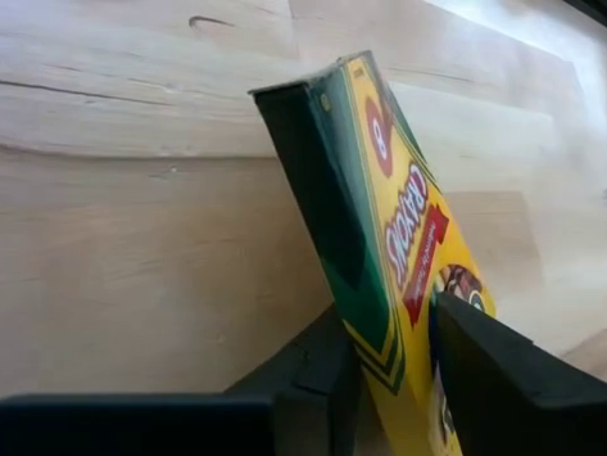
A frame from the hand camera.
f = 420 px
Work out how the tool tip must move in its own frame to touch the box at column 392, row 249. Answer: 0.3 centimetres to the left, 2.3 centimetres up, 1.5 centimetres back
